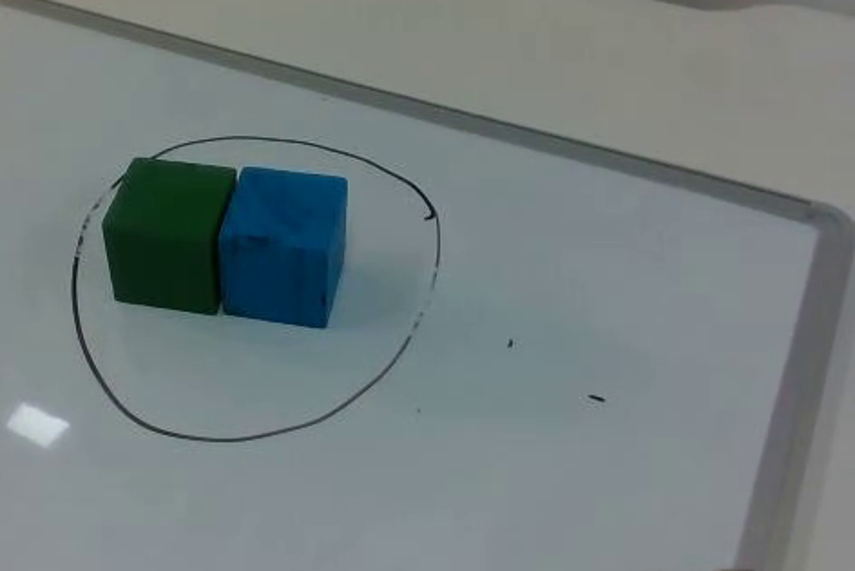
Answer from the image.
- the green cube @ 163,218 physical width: 50mm
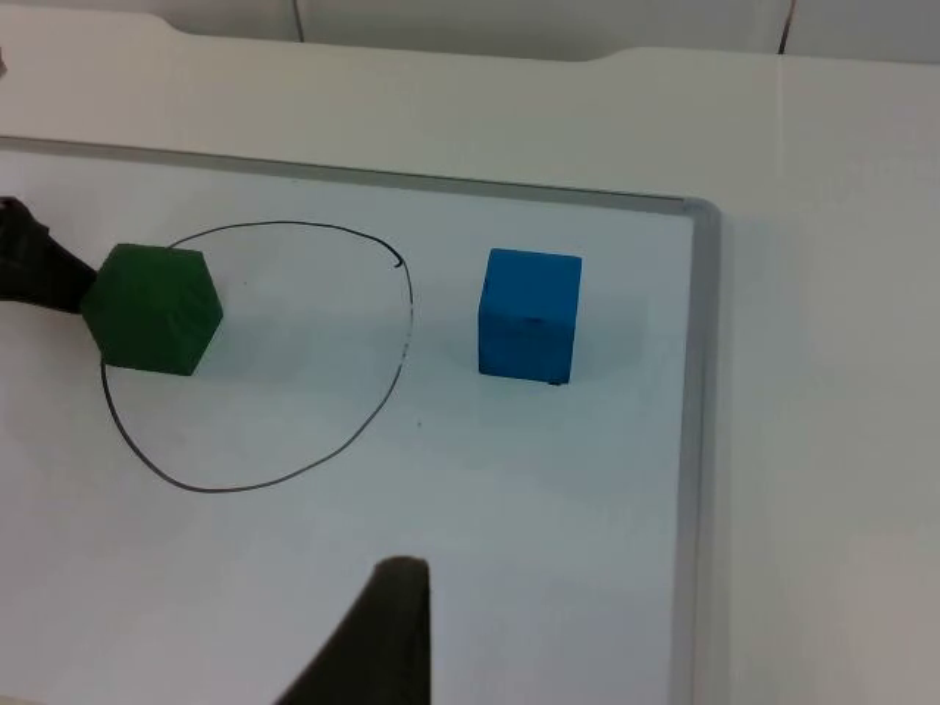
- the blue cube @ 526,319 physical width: 48mm
